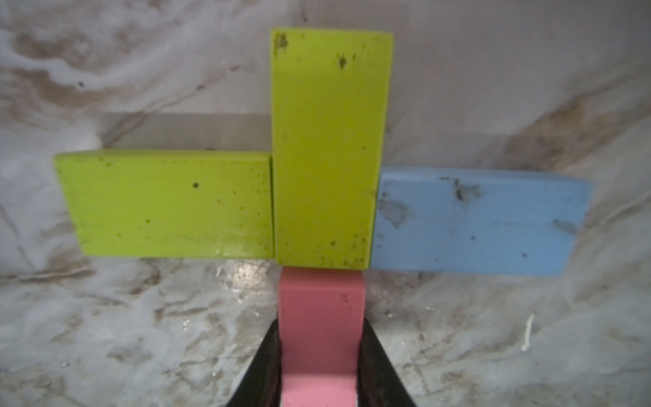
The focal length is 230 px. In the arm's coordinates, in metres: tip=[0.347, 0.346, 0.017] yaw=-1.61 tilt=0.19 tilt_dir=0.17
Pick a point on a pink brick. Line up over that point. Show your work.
Pink brick: pixel (322, 317)
Where the gripper would land: (322, 332)
Offset right in the image ≈ 0.001 m
Offset up in the image ≈ 0.021 m
Image right, in the arm's axes = (cos(yaw), sin(yaw)) = (cos(-1.61), sin(-1.61)) = (-0.039, -0.999)
Image up, in the arm's axes = (-sin(yaw), cos(yaw)) = (0.999, -0.039)
Move = offset right × image right + offset up × image up = 0.001 × (-0.039, -0.999) + 0.021 × (0.999, -0.039) = (0.021, -0.002) m
Goal = tip + move = (0.347, 0.346) + (0.021, -0.002) = (0.368, 0.344) m
Length of the move = √(0.021² + (-0.002)²) = 0.021 m
Already lined up (within 0.02 m)? 0.021 ≥ 0.02, so no
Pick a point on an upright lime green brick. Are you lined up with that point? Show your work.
Upright lime green brick: pixel (328, 141)
Where the gripper would land: (322, 332)
Offset right in the image ≈ 0.002 m
Offset up in the image ≈ 0.073 m
Image right, in the arm's axes = (cos(yaw), sin(yaw)) = (cos(-1.61), sin(-1.61)) = (-0.039, -0.999)
Image up, in the arm's axes = (-sin(yaw), cos(yaw)) = (0.999, -0.039)
Move = offset right × image right + offset up × image up = 0.002 × (-0.039, -0.999) + 0.073 × (0.999, -0.039) = (0.073, -0.005) m
Goal = tip + move = (0.347, 0.346) + (0.073, -0.005) = (0.420, 0.341) m
Length of the move = √(0.073² + (-0.005)²) = 0.073 m
Lined up (within 0.02 m)? 0.073 ≥ 0.02, so no
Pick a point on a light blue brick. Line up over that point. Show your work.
Light blue brick: pixel (475, 223)
Where the gripper would land: (322, 332)
Offset right in the image ≈ 0.045 m
Offset up in the image ≈ 0.052 m
Image right, in the arm's axes = (cos(yaw), sin(yaw)) = (cos(-1.61), sin(-1.61)) = (-0.039, -0.999)
Image up, in the arm's axes = (-sin(yaw), cos(yaw)) = (0.999, -0.039)
Move = offset right × image right + offset up × image up = 0.045 × (-0.039, -0.999) + 0.052 × (0.999, -0.039) = (0.050, -0.047) m
Goal = tip + move = (0.347, 0.346) + (0.050, -0.047) = (0.397, 0.299) m
Length of the move = √(0.050² + (-0.047)²) = 0.069 m
Already lined up (within 0.02 m)? 0.069 ≥ 0.02, so no
